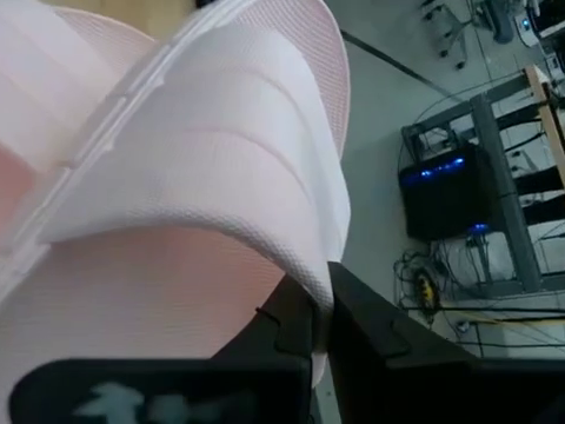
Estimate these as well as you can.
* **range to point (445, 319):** 2.37 m
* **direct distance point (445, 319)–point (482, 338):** 0.33 m
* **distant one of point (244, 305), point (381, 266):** Point (381, 266)
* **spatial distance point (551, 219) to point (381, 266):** 1.03 m
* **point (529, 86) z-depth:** 2.19 m
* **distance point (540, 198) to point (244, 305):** 2.59 m
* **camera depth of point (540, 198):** 2.24 m
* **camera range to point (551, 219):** 2.18 m
